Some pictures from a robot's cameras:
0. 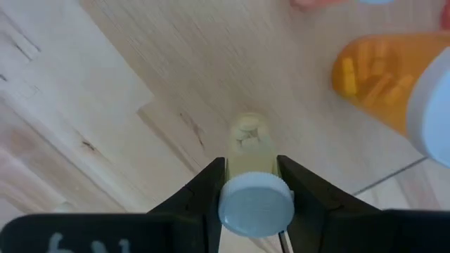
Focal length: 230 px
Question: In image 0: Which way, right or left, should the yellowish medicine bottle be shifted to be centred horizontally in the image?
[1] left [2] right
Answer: [1] left

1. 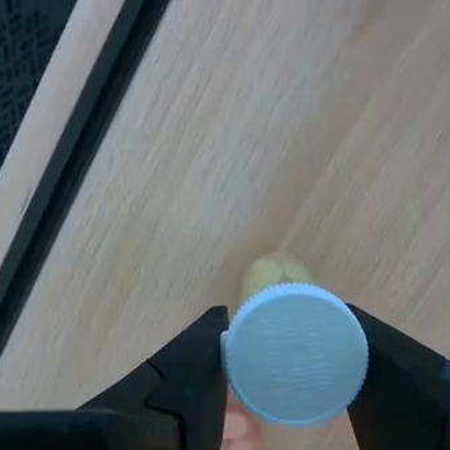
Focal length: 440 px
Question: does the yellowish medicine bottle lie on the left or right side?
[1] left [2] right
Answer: [2] right

